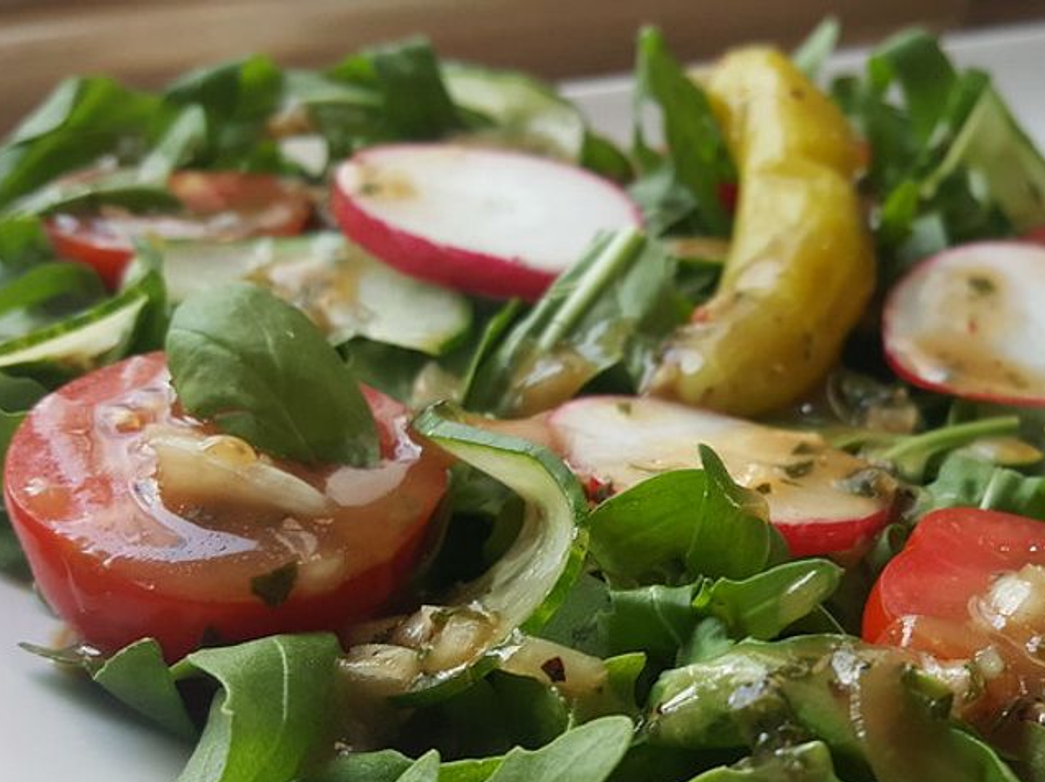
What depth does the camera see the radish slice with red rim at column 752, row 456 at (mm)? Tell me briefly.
Approximately 238 millimeters.
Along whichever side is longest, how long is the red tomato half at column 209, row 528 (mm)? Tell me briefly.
Approximately 36 millimeters.
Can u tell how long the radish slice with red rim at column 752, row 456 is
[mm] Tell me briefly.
Roughly 33 millimeters at its longest.
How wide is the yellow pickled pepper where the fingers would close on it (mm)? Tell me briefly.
Something like 15 millimeters.
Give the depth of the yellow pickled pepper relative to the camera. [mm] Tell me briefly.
Its depth is about 266 millimeters.
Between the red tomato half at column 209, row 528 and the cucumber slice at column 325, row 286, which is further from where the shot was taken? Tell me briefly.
Probably the cucumber slice.
